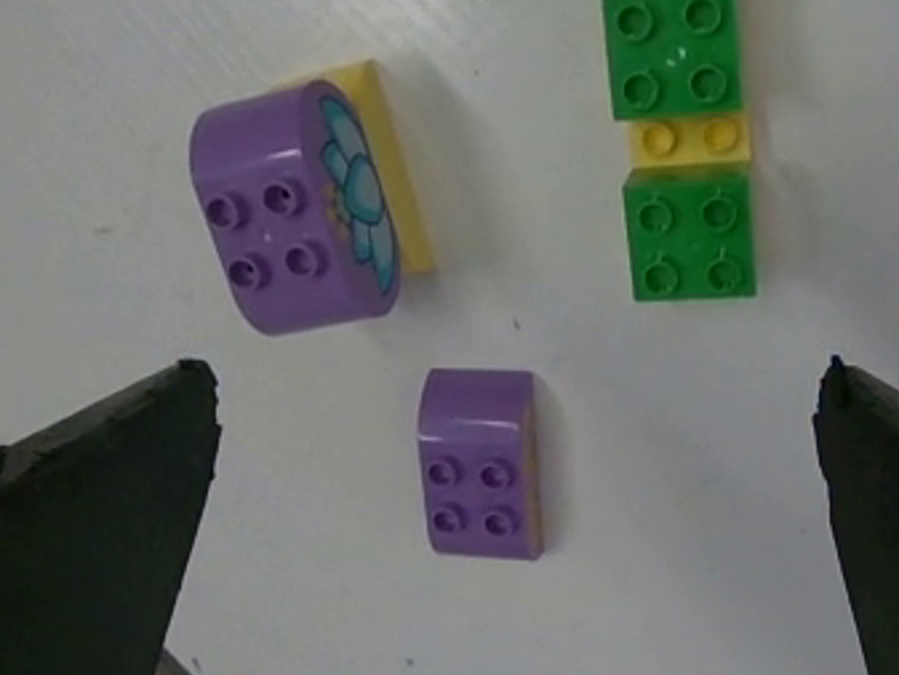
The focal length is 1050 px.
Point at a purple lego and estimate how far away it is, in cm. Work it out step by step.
Location: (281, 166)
Edge pixels: (261, 97), (329, 324)
Size in the image = √((329 - 261)² + (324 - 97)²) = 237 px
Actual size ≈ 5.9 cm
Depth = focal length · actual size / size in the image = 1050 · 5.9 / 237 = 26.1 cm
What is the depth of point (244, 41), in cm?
30.4
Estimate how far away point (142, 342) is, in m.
0.34
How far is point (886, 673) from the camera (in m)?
0.12
